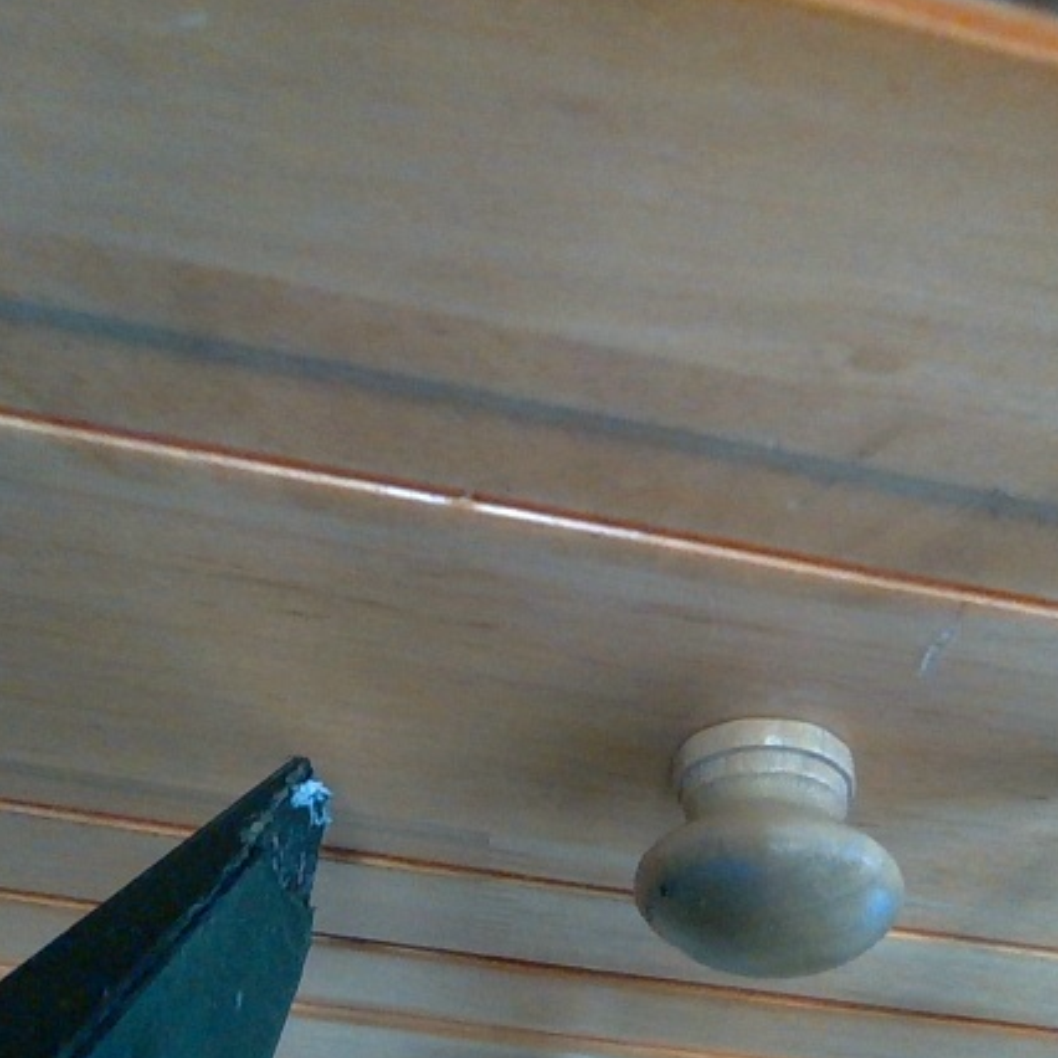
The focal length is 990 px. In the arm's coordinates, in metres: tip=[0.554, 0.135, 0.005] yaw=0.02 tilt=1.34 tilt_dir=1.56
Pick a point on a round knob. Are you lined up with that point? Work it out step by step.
Round knob: pixel (771, 855)
Where the gripper would land, going straight down: (708, 782)
Error right in the image: about 0.004 m
Error up in the image: about -0.012 m
Image right, in the arm's axes = (cos(yaw), sin(yaw)) = (cos(0.02), sin(0.02)) = (1.000, 0.020)
Image up, in the arm's axes = (-sin(yaw), cos(yaw)) = (-0.020, 1.000)
Move = error right * image right + error up * image up = 0.004 * (1.000, 0.020) + (-0.012) * (-0.020, 1.000) = (0.004, -0.012) m
Target = tip + move = (0.554, 0.135) + (0.004, -0.012) = (0.558, 0.123) m
Distance to move = sqrt(0.004^2 + (-0.012)^2) = 0.013 m
Lined up (within 0.02 m)? 0.013 < 0.02, so yes
